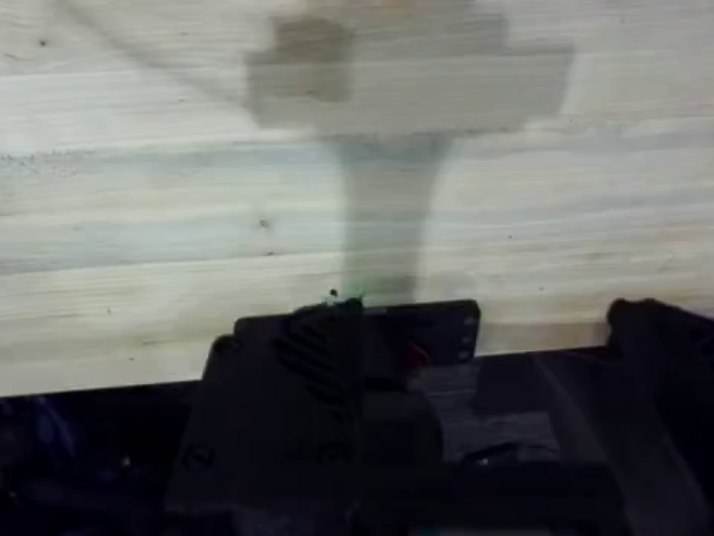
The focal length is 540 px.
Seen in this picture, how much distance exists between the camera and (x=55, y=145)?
336mm

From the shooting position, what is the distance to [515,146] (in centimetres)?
36.3

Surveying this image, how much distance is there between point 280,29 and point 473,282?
239mm

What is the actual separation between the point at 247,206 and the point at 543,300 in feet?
0.842

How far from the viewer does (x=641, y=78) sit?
0.340m

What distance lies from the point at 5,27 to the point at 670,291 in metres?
0.510

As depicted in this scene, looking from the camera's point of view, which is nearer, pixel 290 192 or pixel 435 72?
pixel 435 72

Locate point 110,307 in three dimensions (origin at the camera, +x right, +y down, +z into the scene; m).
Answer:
(-0.189, 0.030, 0.420)

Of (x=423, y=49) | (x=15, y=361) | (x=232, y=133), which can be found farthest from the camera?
(x=15, y=361)

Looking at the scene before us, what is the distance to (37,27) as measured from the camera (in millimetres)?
294

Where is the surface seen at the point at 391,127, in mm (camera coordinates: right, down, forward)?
(23, -90, 346)

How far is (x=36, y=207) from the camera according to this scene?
1.186ft

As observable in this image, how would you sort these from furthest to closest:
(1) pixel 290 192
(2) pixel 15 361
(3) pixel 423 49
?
(2) pixel 15 361
(1) pixel 290 192
(3) pixel 423 49

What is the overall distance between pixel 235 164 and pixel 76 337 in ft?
0.683

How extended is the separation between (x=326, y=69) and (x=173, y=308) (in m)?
0.222

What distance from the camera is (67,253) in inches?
15.21

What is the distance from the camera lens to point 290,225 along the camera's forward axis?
0.387 metres

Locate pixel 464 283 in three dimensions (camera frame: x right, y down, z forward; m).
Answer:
(0.087, 0.013, 0.436)

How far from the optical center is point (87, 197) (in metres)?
0.360

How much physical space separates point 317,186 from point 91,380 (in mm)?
273

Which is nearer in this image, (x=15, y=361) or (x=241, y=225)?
(x=241, y=225)

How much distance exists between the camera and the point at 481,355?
1.620ft

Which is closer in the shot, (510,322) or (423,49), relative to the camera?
(423,49)
